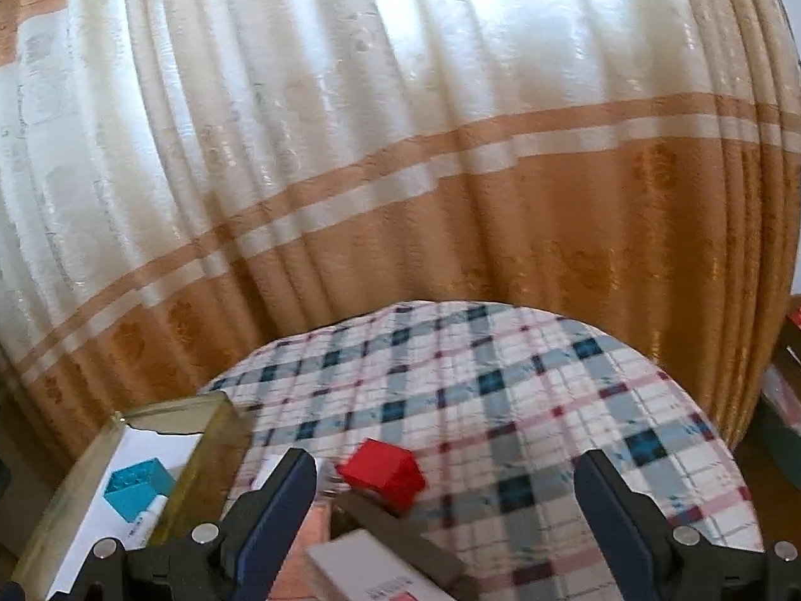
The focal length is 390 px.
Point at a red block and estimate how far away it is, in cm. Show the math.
Position in the image: (381, 467)
Edges: (353, 453), (419, 491)
Apparent size = √((419 − 353)² + (491 − 453)²) = 76 px
True size ≈ 4.7 cm
Distance = focal length × true size / apparent size = 390 × 4.7 / 76 = 24.1 cm
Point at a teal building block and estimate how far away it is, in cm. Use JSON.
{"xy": [131, 488], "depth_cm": 22.4}
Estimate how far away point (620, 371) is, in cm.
26.2
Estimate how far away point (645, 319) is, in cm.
63.3
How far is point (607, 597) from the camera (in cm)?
14.0
